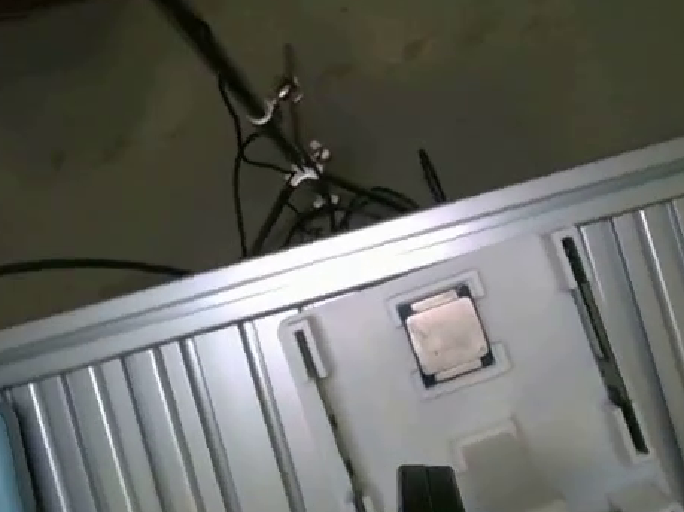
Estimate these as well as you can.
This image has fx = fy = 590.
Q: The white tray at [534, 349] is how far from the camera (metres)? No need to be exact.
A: 0.36 m
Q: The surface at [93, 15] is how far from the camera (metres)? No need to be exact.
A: 1.33 m
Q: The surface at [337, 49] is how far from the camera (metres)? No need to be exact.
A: 1.29 m
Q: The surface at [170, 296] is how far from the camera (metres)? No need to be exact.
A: 0.38 m
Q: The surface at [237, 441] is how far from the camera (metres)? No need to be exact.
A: 0.38 m
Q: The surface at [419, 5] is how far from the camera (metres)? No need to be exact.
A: 1.28 m
